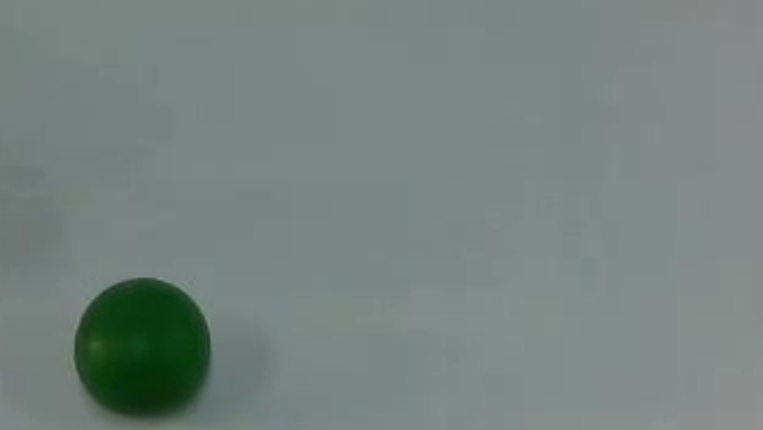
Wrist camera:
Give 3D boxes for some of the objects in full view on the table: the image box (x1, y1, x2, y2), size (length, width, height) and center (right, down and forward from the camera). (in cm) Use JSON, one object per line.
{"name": "green ball", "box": [75, 278, 210, 416], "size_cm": [4.2, 3.2, 3.6], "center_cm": [-7.5, 4.7, 45.9]}

